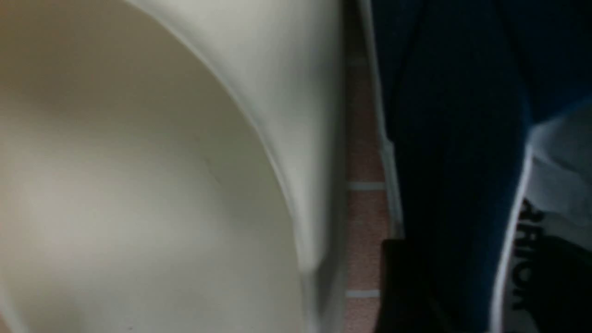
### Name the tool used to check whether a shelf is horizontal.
A spirit level.

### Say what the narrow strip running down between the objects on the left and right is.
It is a strip of reddish-brown tiles or bricks with pale lines between them.

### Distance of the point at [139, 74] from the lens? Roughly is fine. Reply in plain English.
The camera is 12cm from the point at [139, 74].

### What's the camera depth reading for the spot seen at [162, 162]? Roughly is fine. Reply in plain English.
Depth: 12cm.

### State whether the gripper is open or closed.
It looks open.

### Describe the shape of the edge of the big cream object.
Its edge is a smooth, rounded curve.

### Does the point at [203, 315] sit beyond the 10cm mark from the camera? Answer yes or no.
yes

